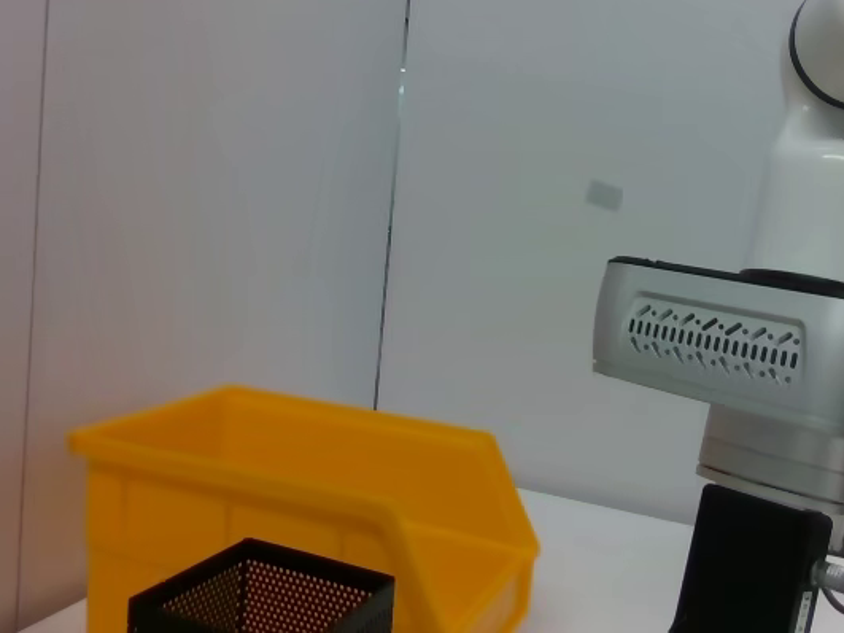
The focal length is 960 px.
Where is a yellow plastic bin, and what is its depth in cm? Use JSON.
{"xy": [271, 449], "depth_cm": 59.7}
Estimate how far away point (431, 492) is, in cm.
56.3
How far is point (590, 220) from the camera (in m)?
0.821
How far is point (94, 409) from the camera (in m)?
0.581
